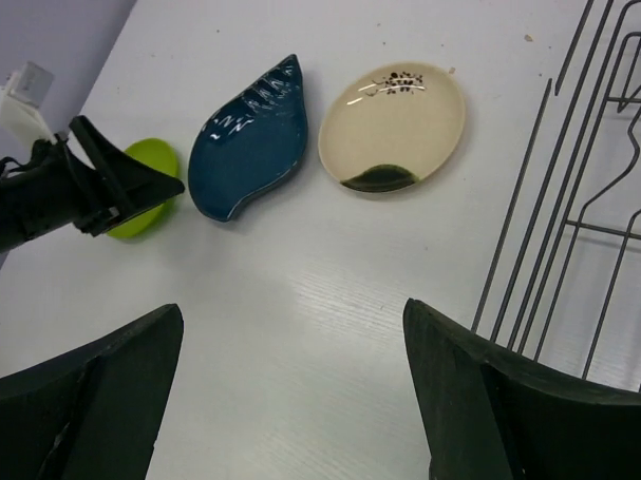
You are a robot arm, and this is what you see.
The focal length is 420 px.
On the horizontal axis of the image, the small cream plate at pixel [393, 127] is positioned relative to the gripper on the right.
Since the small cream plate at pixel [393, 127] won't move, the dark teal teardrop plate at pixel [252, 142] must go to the right in the image to meet it.
